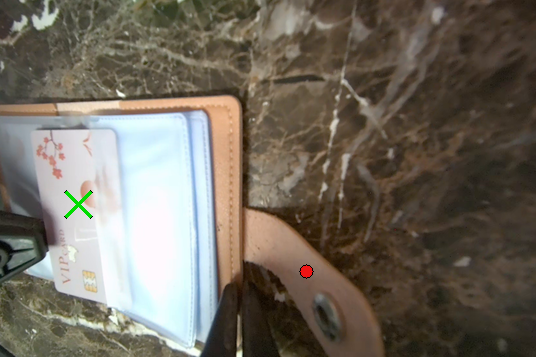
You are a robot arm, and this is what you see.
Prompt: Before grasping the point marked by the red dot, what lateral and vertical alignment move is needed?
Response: right 2.7cm; up 1.8cm

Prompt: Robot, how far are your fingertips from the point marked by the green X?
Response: 8.9cm

